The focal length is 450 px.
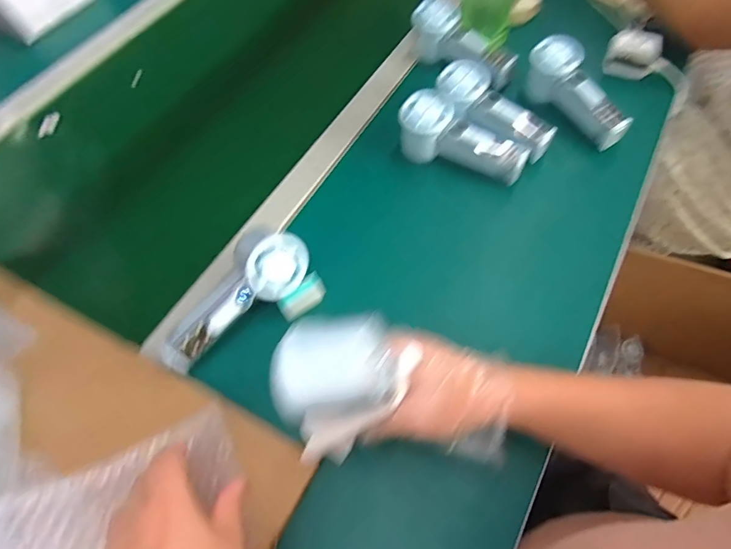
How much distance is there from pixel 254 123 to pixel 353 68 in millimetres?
357

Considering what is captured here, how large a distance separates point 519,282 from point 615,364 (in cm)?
63.8

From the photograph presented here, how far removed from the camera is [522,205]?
536 mm

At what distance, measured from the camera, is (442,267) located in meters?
0.627

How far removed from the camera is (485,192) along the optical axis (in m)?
0.552

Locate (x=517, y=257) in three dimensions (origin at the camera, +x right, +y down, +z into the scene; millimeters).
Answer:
(198, -22, 568)

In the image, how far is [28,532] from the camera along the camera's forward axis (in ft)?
1.174

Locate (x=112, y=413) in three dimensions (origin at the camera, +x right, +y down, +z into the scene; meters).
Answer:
(-0.246, 0.137, 0.472)

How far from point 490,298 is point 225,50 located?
3.790 ft

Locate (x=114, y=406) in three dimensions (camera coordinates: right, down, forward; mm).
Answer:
(-247, 131, 477)

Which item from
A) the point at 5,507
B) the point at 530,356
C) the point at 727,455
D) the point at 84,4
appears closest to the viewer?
the point at 727,455

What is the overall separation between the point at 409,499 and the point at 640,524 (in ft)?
0.597

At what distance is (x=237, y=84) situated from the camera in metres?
1.401

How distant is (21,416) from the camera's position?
1.429 ft

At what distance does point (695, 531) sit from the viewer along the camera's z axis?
21.9 centimetres

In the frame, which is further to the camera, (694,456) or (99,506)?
(99,506)

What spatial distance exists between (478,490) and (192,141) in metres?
1.349

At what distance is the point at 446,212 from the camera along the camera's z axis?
1.948ft

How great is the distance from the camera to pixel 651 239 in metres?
0.805

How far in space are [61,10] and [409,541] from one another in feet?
3.006

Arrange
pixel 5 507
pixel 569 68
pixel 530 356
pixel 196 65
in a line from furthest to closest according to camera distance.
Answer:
1. pixel 196 65
2. pixel 530 356
3. pixel 569 68
4. pixel 5 507

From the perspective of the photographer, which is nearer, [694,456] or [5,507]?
[694,456]

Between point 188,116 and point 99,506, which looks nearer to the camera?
point 99,506
